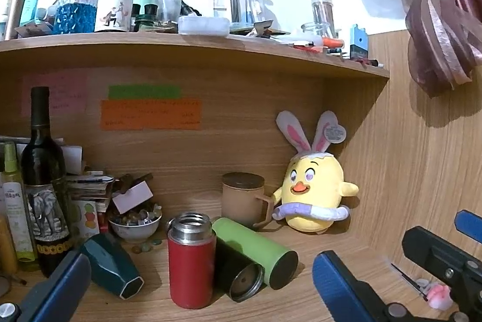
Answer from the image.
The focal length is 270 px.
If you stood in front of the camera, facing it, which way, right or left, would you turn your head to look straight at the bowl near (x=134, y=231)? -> right
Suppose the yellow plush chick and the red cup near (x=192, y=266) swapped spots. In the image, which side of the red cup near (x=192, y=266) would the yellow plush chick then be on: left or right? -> left
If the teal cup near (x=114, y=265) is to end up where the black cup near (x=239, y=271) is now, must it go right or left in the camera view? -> right
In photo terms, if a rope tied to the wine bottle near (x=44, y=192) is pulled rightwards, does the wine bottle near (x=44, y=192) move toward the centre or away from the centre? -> toward the centre
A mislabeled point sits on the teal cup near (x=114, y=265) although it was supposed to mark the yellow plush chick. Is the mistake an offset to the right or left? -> left
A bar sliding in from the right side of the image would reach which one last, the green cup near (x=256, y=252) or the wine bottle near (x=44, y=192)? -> the wine bottle
